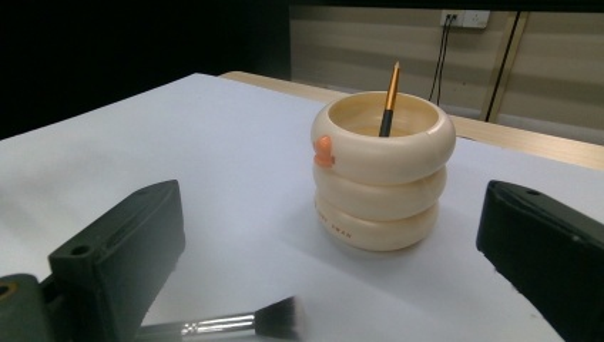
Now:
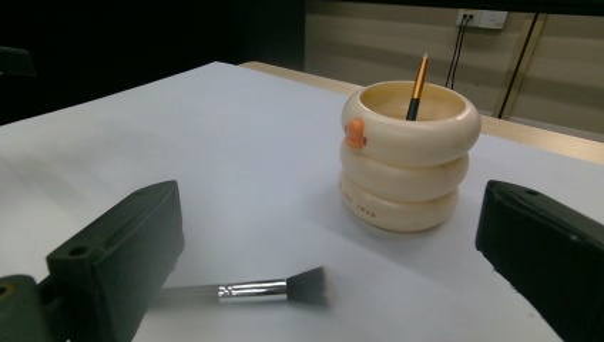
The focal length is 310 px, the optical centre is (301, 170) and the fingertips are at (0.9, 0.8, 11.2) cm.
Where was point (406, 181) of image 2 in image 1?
[381, 200]
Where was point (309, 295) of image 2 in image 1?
[278, 330]
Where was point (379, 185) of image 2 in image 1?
[353, 205]
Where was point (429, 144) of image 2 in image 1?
[401, 161]
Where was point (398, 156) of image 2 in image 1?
[369, 174]
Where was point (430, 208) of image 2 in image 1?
[408, 226]
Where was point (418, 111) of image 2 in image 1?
[392, 123]
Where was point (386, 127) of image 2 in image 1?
[355, 144]
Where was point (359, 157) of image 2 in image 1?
[331, 176]
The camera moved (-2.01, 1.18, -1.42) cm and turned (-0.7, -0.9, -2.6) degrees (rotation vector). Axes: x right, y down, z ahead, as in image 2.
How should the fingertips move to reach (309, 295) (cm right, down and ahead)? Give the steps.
In image 1: (278, 330)
Lens distortion: small
With the camera's turn undone = (278, 330) rotated by (0.7, 0.9, 2.6) degrees = (276, 324)
Disparity in x = 276 − 309 = -33 px
Pixels from centre = 276 − 301 = -25 px
Depth = (focal length × move right − pixels from centre × move ahead) / disparity = (310 × (-2.01) − (-25) × (-1.42)) / (-33) = (-623.1 − 35.5) / (-33) = -658.6 / (-33) = 20.0 cm
Right of the camera = (x − centre x) × depth / focal length = (309 − 301) × 20.0 / 310 = 0.5 cm
Down from the camera = (y − centre y) × depth / focal length = (295 − 170) × 20.0 / 310 = 8.1 cm
From the fingertips = (right, down, depth) − fingertips = (0.5, 8.1, 20.0) − (0.9, 0.8, 11.2) = (-0.4, 7.3, 8.8) cm
Would the fingertips close on that exact spot? no
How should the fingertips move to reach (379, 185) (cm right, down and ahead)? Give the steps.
In image 1: (353, 205)
Lens distortion: small
With the camera's turn undone = (353, 205) rotated by (0.7, 0.9, 2.6) degrees = (356, 204)
Disparity in x = 356 − 379 = -23 px
Pixels from centre = 356 − 301 = 55 px
Depth = (focal length × move right − pixels from centre × move ahead) / disparity = (310 × (-2.01) − 55 × (-1.42)) / (-23) = (-623.1 − (-78.1)) / (-23) = -545 / (-23) = 23.7 cm
Right of the camera = (x − centre x) × depth / focal length = (379 − 301) × 23.7 / 310 = 6.0 cm
Down from the camera = (y − centre y) × depth / focal length = (185 − 170) × 23.7 / 310 = 1.1 cm
From the fingertips = (right, down, depth) − fingertips = (6.0, 1.1, 23.7) − (0.9, 0.8, 11.2) = (5.1, 0.3, 12.5) cm
Would the fingertips close on that exact spot? no
